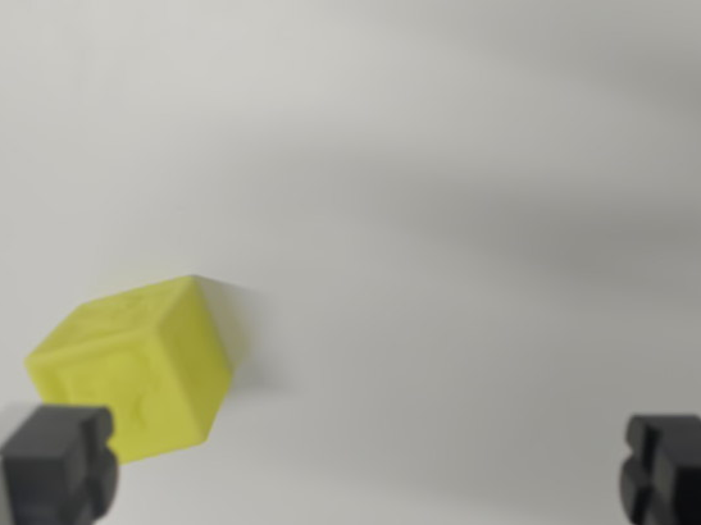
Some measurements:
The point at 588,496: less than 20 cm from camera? No.
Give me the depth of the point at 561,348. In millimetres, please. Approx. 301 mm.
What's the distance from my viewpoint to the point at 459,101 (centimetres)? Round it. Approx. 27 cm.
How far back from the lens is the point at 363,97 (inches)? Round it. Approx. 11 in.
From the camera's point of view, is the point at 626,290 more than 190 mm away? Yes.
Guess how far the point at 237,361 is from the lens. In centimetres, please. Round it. Approx. 31 cm.
